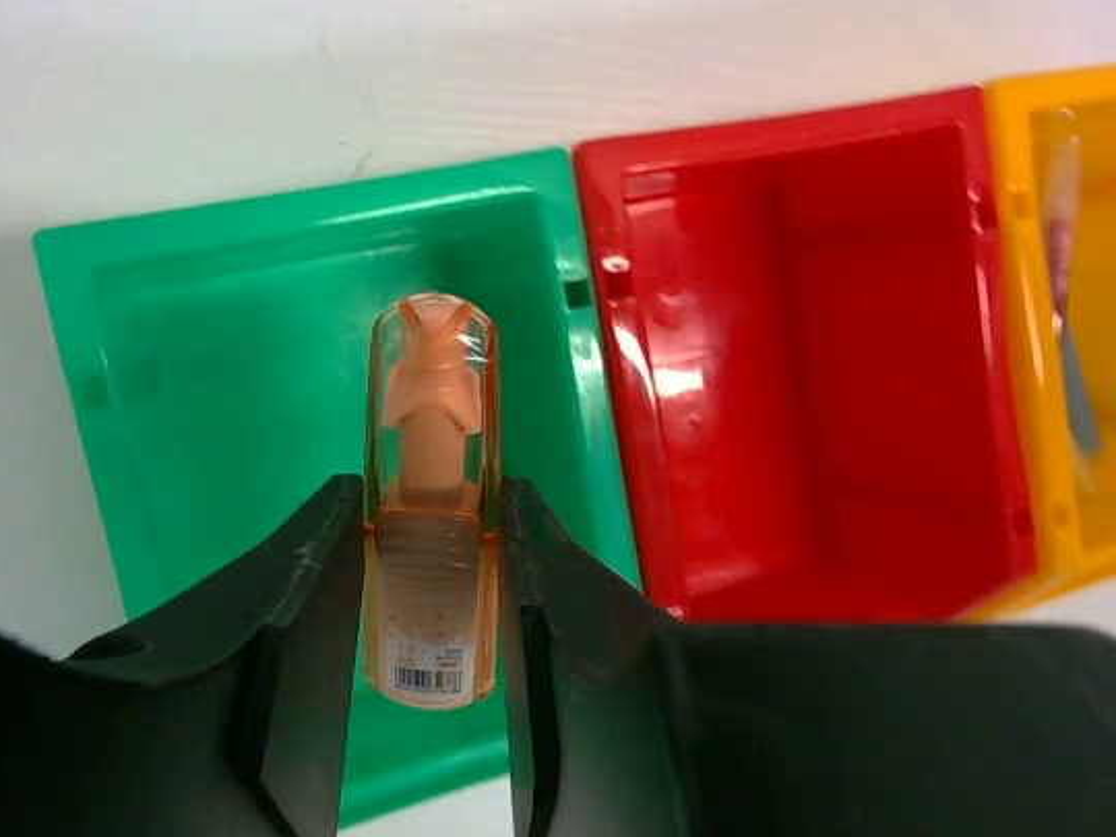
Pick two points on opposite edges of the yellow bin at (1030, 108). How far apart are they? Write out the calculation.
Physical span ≈ 14.5 cm
Edges: (1045, 597), (1055, 72)
Apparent span = sqrt((1055 - 1045)^2 + (597 - 72)^2) = 525 px
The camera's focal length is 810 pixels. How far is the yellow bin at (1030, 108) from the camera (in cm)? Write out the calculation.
Depth = focal length * physical span / apparent span = 810 * 14.5 / 525 = 22.4 cm
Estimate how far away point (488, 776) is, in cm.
23.6
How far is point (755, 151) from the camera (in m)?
0.193
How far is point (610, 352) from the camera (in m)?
0.191
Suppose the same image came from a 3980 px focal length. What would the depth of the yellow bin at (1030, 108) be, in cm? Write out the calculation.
Depth = focal length * physical span / apparent span = 3980 * 14.5 / 525 = 109.9 cm
